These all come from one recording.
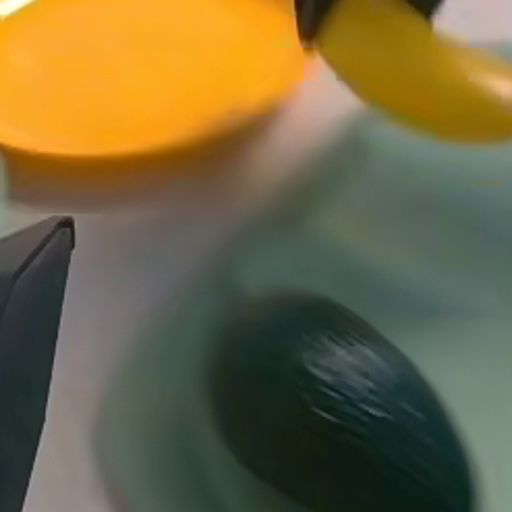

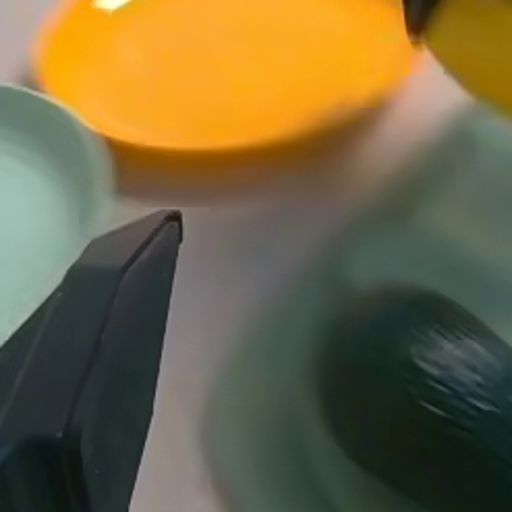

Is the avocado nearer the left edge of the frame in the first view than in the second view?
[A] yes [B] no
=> A
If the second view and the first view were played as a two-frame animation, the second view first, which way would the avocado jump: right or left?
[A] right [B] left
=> B
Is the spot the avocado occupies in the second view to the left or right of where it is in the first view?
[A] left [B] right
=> B
